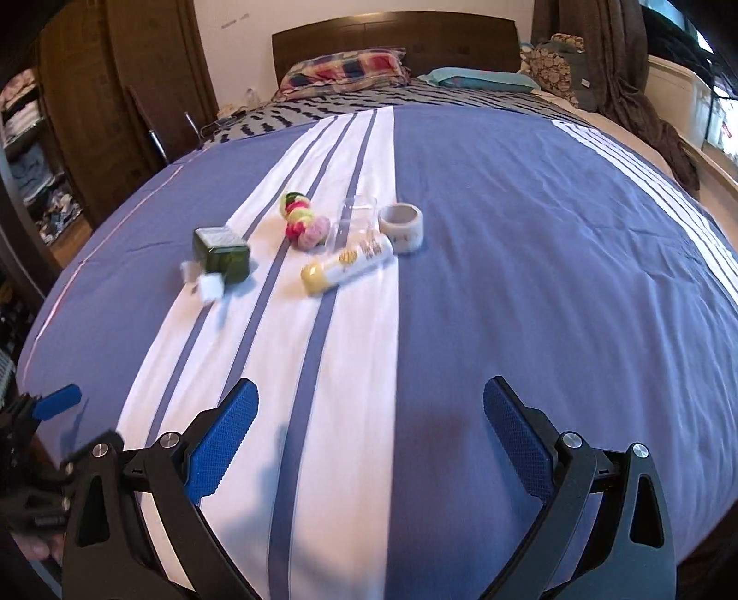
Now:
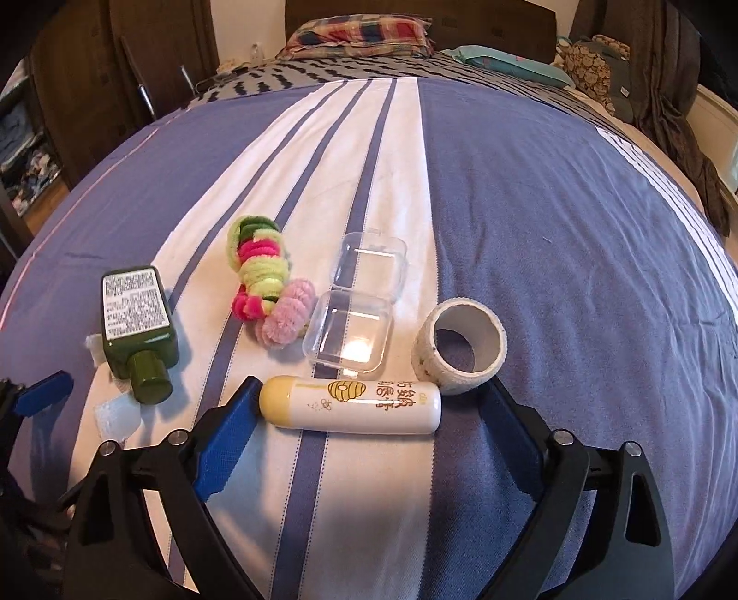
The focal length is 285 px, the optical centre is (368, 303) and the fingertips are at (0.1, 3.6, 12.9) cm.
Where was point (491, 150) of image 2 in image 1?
[440, 148]
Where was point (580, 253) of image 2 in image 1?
[497, 191]
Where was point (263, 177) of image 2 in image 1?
[289, 183]
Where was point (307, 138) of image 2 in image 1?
[314, 158]
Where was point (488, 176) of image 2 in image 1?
[434, 162]
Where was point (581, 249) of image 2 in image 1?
[498, 190]
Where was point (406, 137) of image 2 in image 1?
[381, 149]
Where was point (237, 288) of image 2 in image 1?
[285, 225]
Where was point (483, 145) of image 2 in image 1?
[435, 145]
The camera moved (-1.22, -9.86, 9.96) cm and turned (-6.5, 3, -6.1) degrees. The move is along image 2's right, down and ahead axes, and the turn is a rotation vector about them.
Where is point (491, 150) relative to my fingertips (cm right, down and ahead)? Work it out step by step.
Same point in image 1: (440, 148)
Lens distortion: too large to triangulate
Estimated depth ≈ 23.9 cm
Right of the camera ≈ 12.5 cm
Down from the camera ≈ -15.6 cm
From the fingertips = (right, down, depth) - fingertips = (12.5, -15.6, 23.9) - (0.1, 3.6, 12.9) = (12.4, -19.2, 11.0) cm
Is that point where the fingertips would close? no
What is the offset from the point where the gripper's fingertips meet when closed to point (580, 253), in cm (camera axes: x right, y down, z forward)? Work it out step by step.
Same point in image 1: (497, 191)
Lens distortion: too large to triangulate
Estimated depth ≈ 15.4 cm
Right of the camera ≈ 14.7 cm
Down from the camera ≈ -3.5 cm
From the fingertips = (right, down, depth) - fingertips = (14.7, -3.5, 15.4) - (0.1, 3.6, 12.9) = (14.6, -7.1, 2.5) cm
Is that point where the fingertips would close? no
